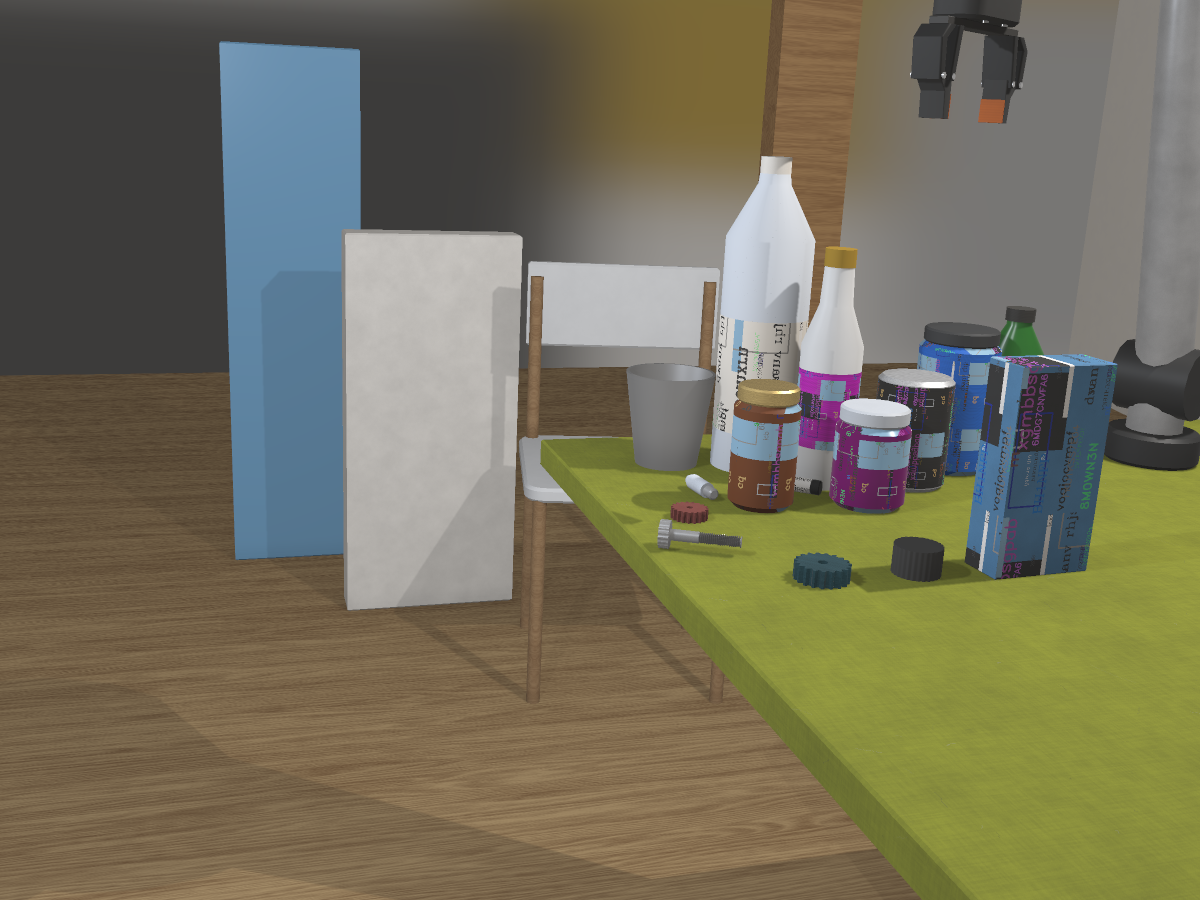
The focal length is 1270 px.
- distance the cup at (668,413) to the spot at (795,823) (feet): 3.9
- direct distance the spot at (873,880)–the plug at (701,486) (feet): 3.7
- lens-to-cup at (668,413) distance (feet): 4.1
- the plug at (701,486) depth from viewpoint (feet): 3.9
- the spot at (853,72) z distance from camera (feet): 11.3
